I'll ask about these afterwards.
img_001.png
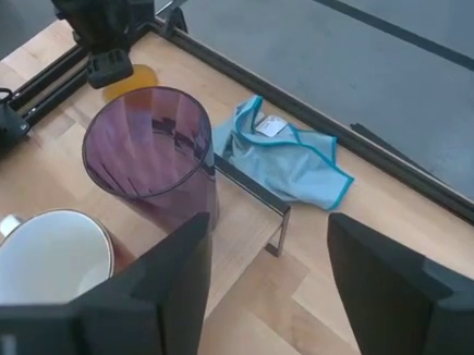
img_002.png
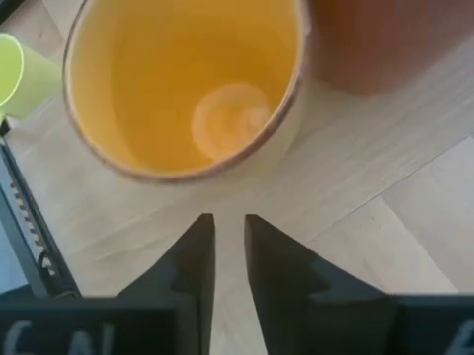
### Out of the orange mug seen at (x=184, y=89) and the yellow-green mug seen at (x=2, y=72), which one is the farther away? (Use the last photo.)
The yellow-green mug.

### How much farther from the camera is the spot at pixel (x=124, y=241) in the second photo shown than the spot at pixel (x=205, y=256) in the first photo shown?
12.4 centimeters.

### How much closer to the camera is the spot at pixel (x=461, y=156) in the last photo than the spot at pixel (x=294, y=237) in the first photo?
20.4 centimeters.

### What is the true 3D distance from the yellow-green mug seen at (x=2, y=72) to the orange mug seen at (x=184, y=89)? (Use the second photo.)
32.5 centimeters.

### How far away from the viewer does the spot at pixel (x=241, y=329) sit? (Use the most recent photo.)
24.2 centimeters.

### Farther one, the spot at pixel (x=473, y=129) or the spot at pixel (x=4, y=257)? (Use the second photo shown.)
The spot at pixel (x=4, y=257).

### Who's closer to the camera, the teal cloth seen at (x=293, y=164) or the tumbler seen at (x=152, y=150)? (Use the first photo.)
The tumbler.

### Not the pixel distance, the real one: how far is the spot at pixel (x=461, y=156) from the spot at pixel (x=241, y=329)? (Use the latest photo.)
25.0 centimeters.

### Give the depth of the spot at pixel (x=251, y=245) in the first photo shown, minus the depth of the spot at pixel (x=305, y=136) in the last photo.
17.2 centimeters.

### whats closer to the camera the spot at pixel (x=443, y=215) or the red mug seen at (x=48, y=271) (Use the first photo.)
The red mug seen at (x=48, y=271).

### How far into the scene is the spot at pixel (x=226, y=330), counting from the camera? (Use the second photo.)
24.4 centimeters.

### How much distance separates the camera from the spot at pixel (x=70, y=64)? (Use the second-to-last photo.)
68.2 centimeters.

